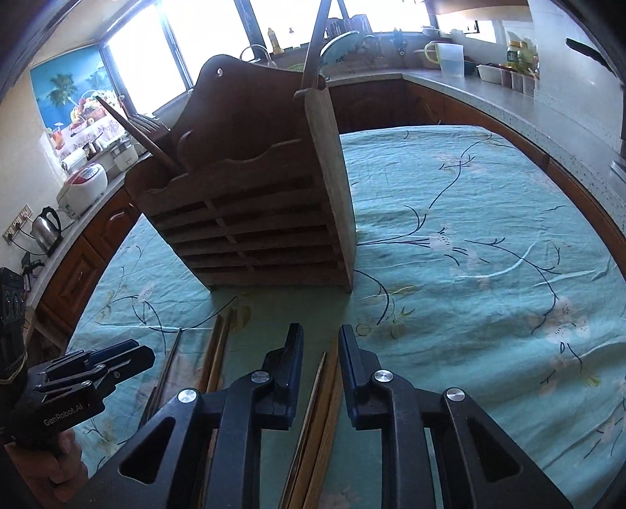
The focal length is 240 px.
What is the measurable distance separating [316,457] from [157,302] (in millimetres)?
231

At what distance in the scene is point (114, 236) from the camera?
0.841 metres

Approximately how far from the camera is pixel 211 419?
0.063m

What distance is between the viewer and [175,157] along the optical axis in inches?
6.13

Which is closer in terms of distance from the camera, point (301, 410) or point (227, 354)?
point (301, 410)

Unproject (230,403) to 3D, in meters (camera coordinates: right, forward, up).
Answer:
(-0.028, 0.064, -0.043)

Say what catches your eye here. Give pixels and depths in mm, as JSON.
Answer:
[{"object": "rack", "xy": [250, 219], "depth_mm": 142}]

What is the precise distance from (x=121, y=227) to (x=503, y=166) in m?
1.396

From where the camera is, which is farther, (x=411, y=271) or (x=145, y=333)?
(x=145, y=333)

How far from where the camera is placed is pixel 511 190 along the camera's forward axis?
20.6cm

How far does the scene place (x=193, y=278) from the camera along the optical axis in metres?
0.240

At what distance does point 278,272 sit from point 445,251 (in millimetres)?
136

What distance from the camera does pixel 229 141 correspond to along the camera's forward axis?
5.42 inches

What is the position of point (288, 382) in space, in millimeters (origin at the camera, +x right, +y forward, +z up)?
(-10, 79, -41)

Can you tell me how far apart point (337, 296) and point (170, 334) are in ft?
0.537

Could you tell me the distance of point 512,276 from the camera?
0.475 feet

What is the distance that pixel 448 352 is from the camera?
0.423 feet

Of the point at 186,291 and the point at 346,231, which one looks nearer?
the point at 346,231
